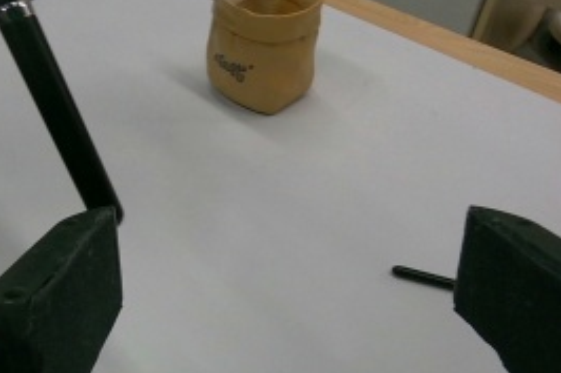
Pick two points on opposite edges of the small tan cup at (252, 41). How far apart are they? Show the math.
Physical span ≈ 7.5 cm
Endpoints: (210, 37), (313, 49)
Span in the image = sqrt((313 - 210)^2 + (49 - 37)^2) = 104 px
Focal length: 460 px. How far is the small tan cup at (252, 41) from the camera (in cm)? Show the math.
Depth = focal length * physical span / span in the image = 460 * 7.5 / 104 = 33.2 cm
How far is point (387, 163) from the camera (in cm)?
31.4
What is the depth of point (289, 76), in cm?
33.1
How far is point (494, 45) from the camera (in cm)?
152.4
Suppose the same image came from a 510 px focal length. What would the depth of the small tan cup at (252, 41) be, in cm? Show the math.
Depth = focal length * physical span / span in the image = 510 * 7.5 / 104 = 36.8 cm
